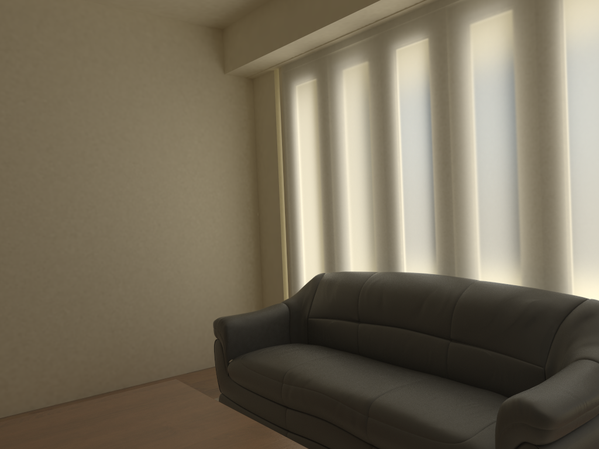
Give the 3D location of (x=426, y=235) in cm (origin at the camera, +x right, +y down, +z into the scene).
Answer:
(82, 7, 333)

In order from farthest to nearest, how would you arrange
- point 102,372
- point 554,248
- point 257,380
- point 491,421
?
point 102,372
point 257,380
point 554,248
point 491,421

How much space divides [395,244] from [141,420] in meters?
2.02

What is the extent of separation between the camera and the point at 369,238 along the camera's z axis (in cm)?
373

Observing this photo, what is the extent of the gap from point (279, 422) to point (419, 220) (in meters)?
1.51

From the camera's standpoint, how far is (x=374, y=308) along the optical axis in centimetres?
313

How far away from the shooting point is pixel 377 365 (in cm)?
286

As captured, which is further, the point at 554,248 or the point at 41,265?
the point at 41,265

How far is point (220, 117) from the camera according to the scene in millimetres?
4648

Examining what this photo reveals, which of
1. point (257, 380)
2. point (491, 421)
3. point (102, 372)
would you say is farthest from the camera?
point (102, 372)

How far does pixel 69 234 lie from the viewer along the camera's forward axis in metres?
3.85

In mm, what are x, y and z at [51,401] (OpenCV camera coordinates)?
(-1798, 1289, 3765)

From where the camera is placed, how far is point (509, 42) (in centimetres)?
283

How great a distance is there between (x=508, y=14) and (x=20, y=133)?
3256mm

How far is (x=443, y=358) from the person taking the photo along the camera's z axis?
107 inches

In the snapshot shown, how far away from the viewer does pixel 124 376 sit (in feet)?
13.4

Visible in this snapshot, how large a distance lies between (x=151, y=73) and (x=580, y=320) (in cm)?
355

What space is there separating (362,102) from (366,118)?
0.41 feet

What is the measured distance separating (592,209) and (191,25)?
3477 millimetres

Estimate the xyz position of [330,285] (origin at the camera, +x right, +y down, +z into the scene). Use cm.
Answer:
(21, 41, 355)

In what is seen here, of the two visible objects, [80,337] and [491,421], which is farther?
[80,337]

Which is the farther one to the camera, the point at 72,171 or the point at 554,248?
the point at 72,171

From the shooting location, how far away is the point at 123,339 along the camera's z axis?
4.09 m
